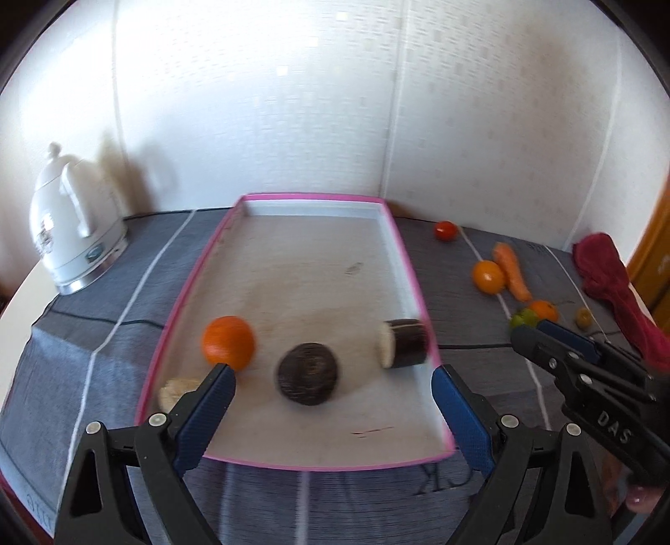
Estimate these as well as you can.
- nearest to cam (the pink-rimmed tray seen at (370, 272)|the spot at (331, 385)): the spot at (331, 385)
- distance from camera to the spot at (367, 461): 13.2 cm
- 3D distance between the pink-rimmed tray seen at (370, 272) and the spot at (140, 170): 37.2 cm
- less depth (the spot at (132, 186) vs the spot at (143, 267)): the spot at (143, 267)
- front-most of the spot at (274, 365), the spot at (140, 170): the spot at (274, 365)
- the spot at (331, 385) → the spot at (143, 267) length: 26.0 cm
